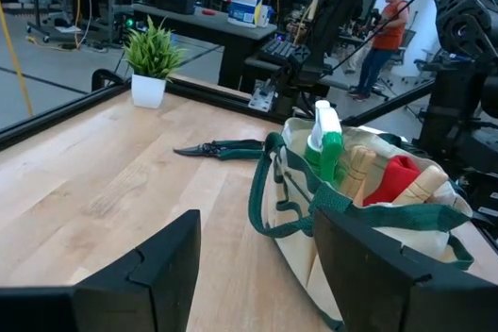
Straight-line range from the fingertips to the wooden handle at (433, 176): 20.4 centimetres.
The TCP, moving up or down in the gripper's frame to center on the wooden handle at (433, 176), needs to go 3.6 centimetres down.
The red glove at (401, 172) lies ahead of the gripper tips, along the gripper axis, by 17.8 centimetres.
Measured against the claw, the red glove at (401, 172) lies right.
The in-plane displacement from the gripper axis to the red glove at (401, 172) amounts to 15.7 centimetres right and 5.1 centimetres down.
